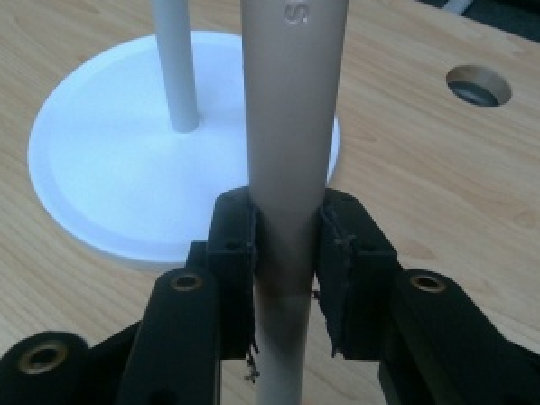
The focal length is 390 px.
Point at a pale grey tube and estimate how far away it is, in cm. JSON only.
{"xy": [185, 102], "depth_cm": 25.2}
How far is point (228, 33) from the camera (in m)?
0.35
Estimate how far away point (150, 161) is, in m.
0.25
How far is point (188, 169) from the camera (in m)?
0.25
